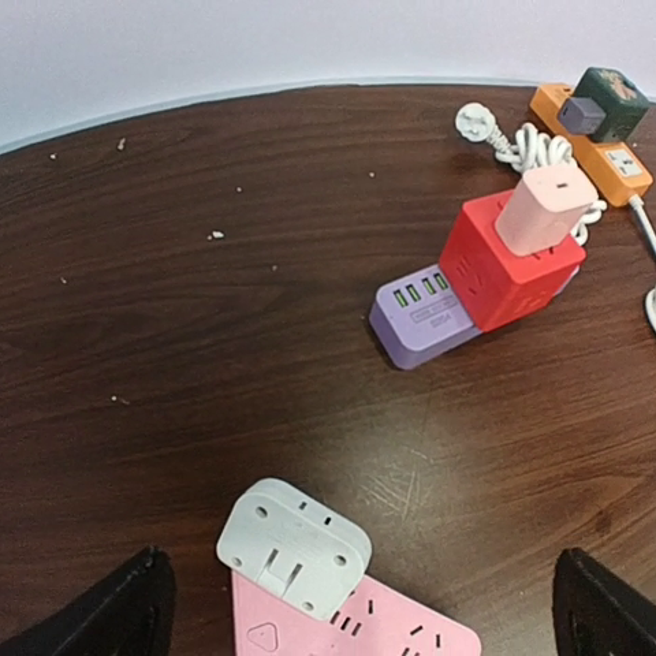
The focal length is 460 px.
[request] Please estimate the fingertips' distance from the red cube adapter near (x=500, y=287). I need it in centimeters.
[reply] 18.9 centimeters
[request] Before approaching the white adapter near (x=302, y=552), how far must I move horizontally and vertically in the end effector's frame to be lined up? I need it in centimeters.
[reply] 2.7 centimeters to the left and 7.5 centimeters down
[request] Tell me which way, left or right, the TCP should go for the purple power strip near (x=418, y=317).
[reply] Right
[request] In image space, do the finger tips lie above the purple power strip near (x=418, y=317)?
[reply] No
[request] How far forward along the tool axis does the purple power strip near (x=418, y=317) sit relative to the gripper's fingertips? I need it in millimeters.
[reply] 203 millimeters
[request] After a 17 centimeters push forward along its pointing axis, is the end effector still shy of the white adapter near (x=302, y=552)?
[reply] No
